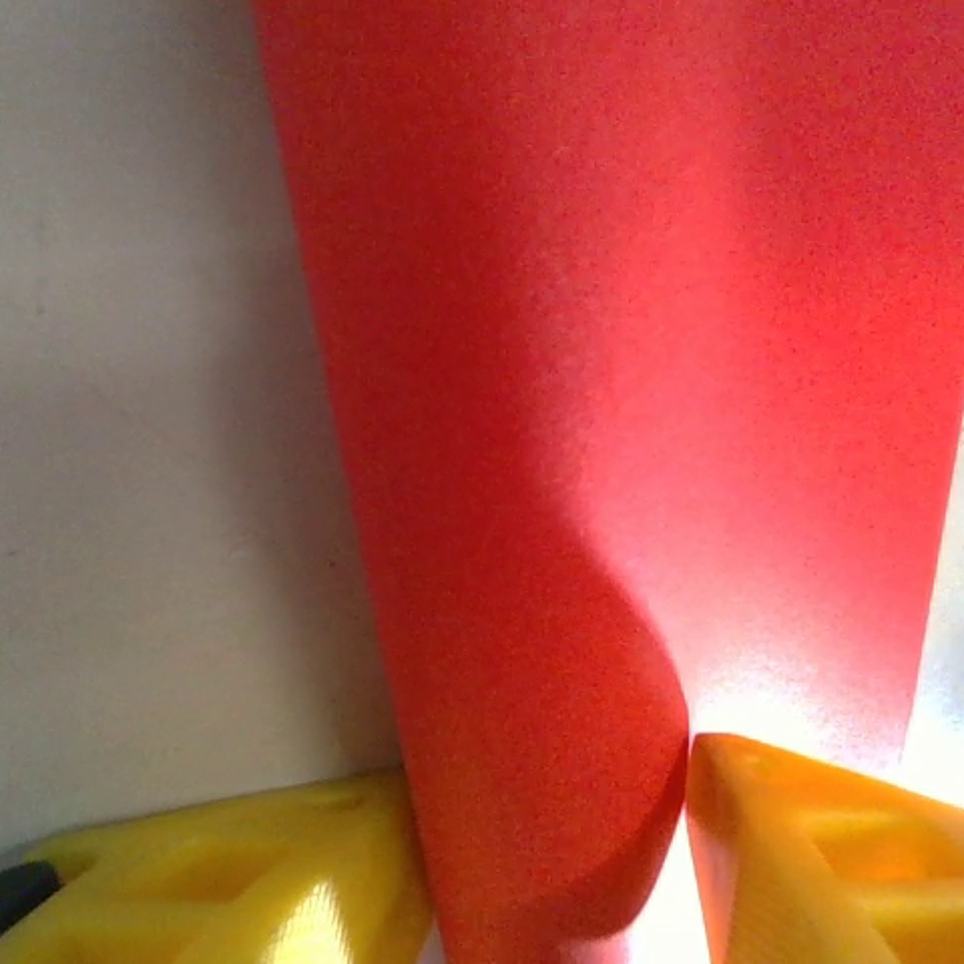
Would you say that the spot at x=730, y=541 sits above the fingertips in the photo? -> yes
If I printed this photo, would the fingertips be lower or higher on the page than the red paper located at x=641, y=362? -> lower
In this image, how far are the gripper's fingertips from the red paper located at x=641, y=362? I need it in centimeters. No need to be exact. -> 5
